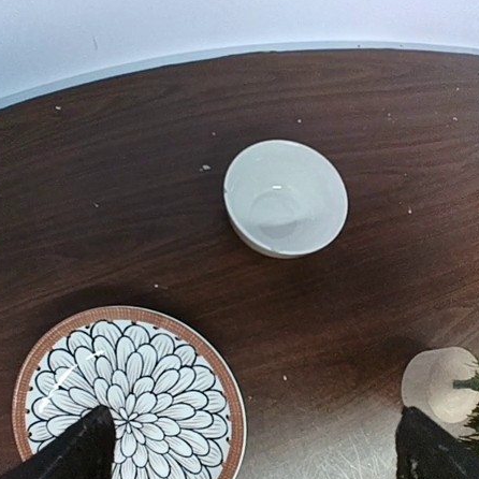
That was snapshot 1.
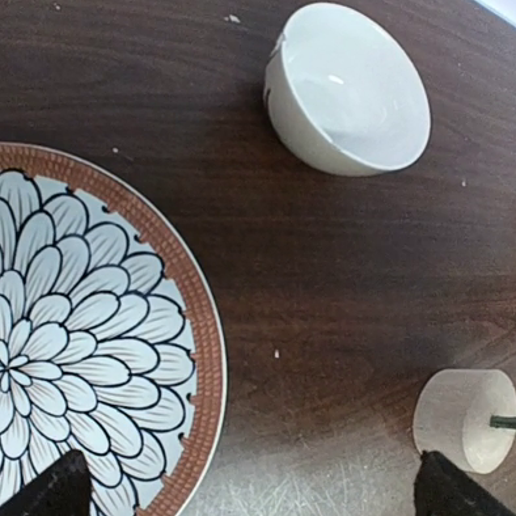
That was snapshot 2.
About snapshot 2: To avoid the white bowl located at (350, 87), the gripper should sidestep left.
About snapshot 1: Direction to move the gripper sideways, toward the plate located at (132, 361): left.
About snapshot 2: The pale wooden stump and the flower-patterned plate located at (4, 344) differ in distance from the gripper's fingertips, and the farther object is the pale wooden stump.
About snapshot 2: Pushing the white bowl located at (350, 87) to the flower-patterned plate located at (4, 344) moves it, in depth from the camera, closer
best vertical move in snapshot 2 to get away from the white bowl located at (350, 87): down
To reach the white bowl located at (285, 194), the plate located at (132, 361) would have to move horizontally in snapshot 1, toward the right.
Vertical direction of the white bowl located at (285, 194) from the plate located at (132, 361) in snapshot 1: up
